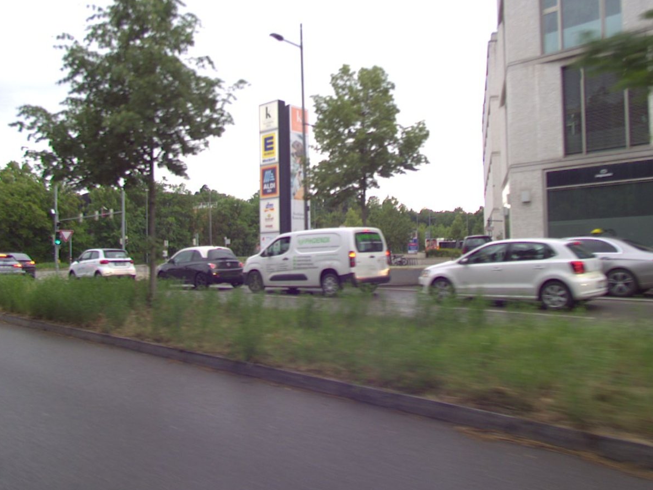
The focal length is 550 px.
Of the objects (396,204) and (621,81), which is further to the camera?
(396,204)

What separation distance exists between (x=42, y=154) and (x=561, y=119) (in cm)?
1805

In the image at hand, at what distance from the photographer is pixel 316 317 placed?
783 cm

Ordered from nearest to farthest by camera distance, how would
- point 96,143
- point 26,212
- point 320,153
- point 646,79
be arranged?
point 646,79 → point 96,143 → point 320,153 → point 26,212

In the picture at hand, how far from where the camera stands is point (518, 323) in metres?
6.95

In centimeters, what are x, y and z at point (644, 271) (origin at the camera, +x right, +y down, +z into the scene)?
(715, 59, 1273)

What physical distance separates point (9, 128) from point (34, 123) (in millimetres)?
702

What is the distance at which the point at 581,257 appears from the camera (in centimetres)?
1090

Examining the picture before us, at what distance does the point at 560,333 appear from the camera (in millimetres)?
5927

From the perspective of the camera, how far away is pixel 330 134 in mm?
17607

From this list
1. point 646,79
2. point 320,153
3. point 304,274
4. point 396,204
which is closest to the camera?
point 646,79

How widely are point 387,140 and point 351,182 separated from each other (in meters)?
1.71

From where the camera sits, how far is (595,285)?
10.8 metres

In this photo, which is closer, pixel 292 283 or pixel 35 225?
pixel 292 283

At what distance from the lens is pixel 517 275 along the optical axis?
1144cm

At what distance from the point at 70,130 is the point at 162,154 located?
1.67m

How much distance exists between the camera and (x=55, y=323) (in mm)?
9978

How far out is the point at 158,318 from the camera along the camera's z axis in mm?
8441

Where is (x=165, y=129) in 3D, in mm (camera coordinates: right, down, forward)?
(-2750, -1905, 9269)

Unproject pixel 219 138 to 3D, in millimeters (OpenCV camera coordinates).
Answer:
(-2008, -1929, 10184)

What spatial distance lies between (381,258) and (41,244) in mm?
68557

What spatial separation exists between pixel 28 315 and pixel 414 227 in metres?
45.6

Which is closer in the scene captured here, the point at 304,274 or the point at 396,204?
the point at 304,274
